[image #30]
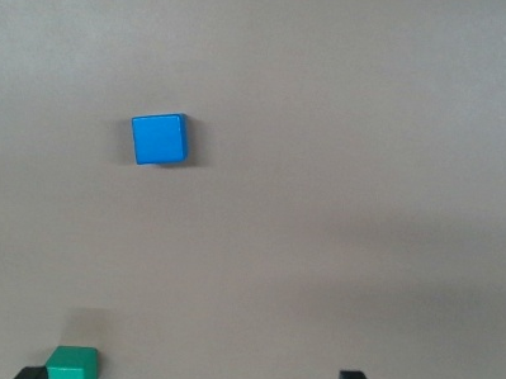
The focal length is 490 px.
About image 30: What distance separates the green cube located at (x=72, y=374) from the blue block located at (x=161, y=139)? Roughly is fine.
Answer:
12 inches.
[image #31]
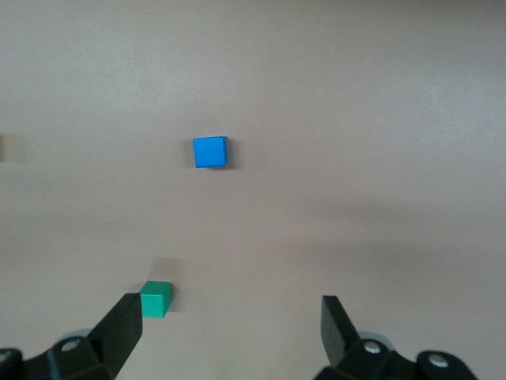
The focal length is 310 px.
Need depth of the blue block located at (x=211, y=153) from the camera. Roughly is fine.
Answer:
20 inches.
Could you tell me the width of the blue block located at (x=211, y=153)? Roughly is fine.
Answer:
2 inches.
